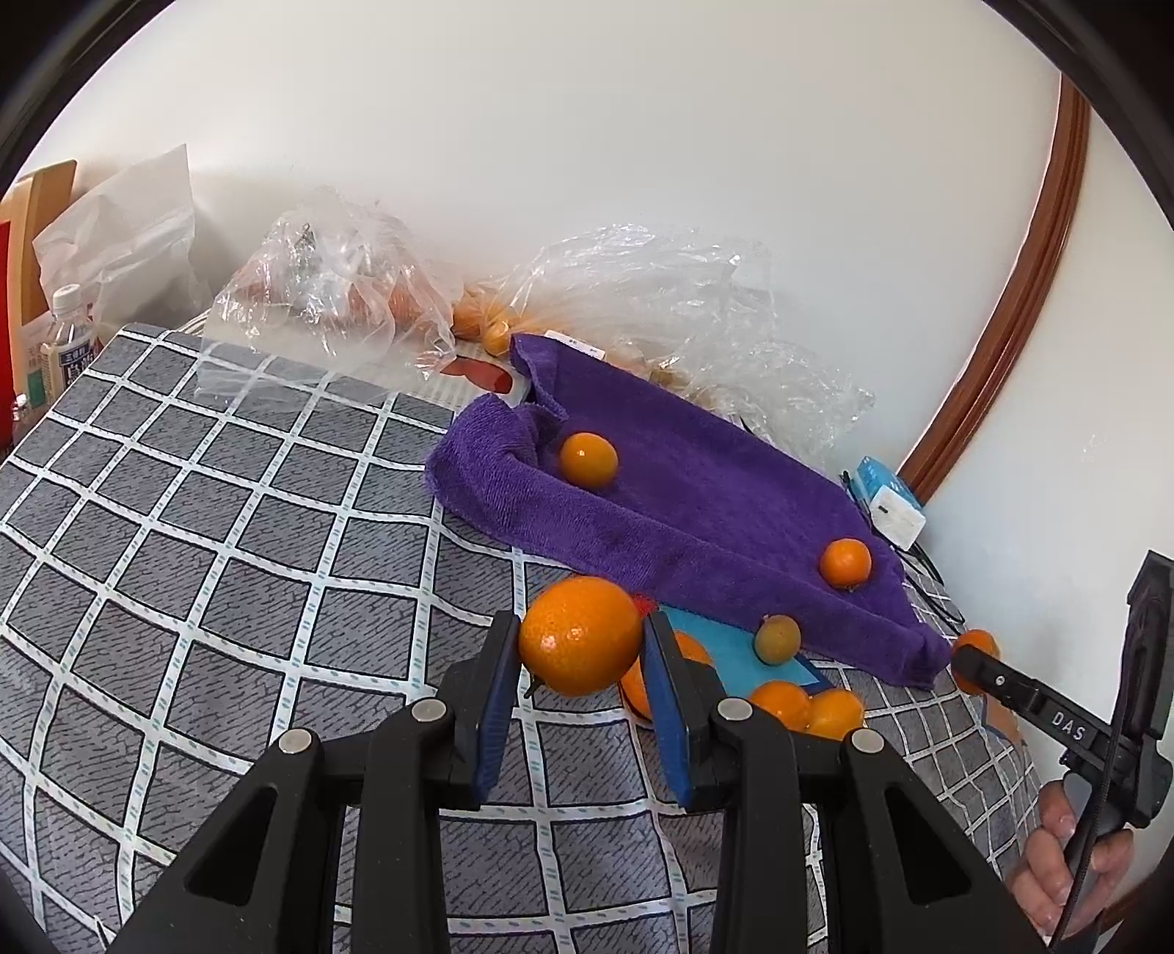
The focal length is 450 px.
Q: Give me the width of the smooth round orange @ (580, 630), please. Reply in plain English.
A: Maybe 0.031 m.
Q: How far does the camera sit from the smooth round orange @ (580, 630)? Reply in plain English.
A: Somewhere near 0.104 m.
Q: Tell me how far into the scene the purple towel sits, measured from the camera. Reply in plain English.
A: Depth: 0.304 m.
